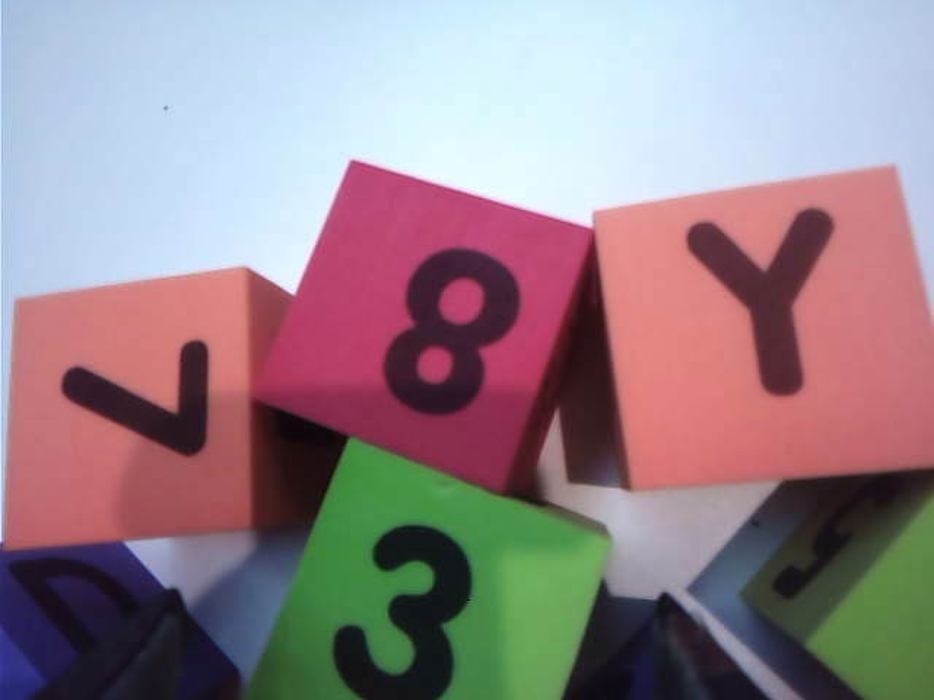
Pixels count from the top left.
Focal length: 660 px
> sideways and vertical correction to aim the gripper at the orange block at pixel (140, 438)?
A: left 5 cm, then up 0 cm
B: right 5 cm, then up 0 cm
A
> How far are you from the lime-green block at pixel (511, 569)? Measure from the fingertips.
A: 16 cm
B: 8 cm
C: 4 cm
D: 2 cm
D
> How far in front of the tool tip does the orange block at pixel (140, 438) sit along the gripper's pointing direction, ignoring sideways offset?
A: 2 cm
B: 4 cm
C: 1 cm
B
